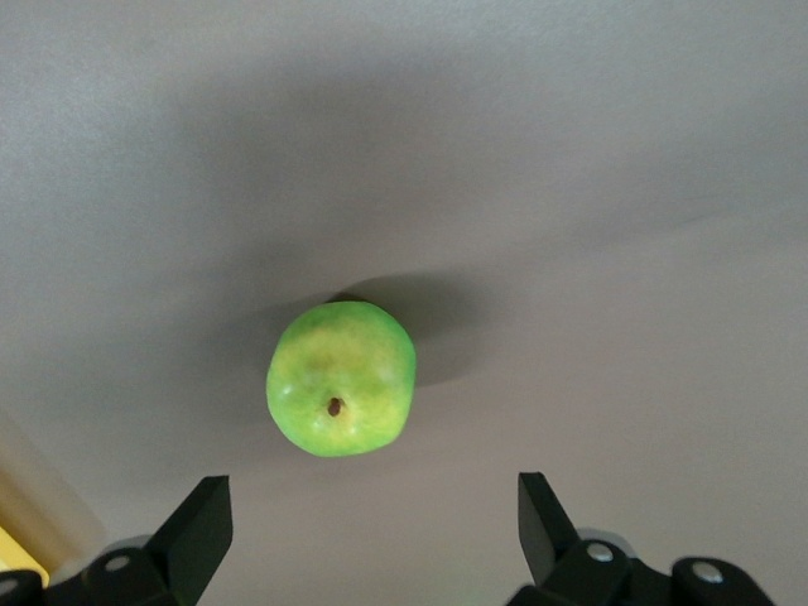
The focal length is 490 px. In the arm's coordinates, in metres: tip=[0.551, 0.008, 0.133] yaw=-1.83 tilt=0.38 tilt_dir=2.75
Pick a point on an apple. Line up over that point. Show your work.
Apple: at (340, 394)
Spot straight below the gripper: (395, 322)
Error right in the image ~ -0.025 m
Error up in the image ~ -0.023 m
Image right, in the arm's axes = (cos(yaw), sin(yaw)) = (cos(-1.83), sin(-1.83)) = (-0.256, -0.967)
Image up, in the arm's axes = (-sin(yaw), cos(yaw)) = (0.967, -0.256)
Move = error right * image right + error up * image up = -0.025 * (-0.256, -0.967) + (-0.023) * (0.967, -0.256) = (-0.016, 0.030) m
Target = tip + move = (0.551, 0.008) + (-0.016, 0.030) = (0.535, 0.038) m
Distance to move = sqrt((-0.016)**2 + 0.030**2) = 0.034 m
Already lined up (within 0.02 m)? 0.034 >= 0.02, so no
